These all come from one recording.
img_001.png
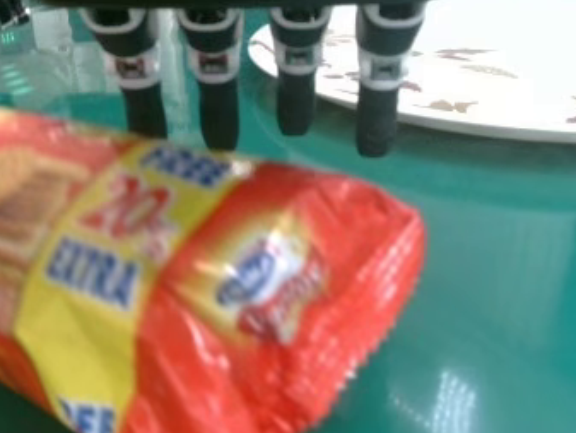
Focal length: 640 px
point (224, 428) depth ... 98 millimeters.
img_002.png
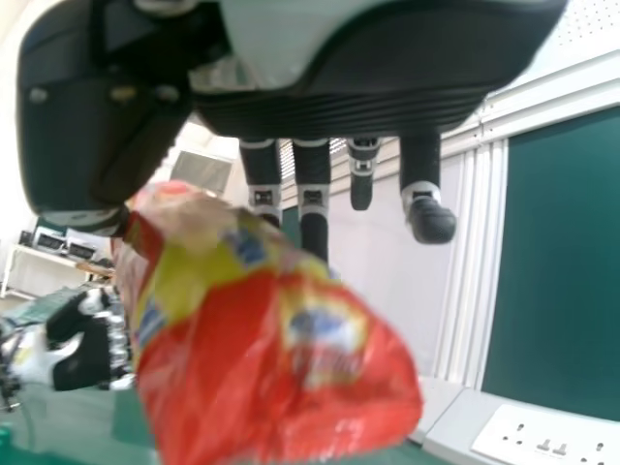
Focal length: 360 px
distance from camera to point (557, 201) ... 520 millimeters.
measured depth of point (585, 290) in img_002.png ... 443 millimeters.
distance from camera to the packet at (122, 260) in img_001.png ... 99 millimeters.
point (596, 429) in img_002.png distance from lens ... 333 millimeters.
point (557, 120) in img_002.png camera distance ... 540 millimeters.
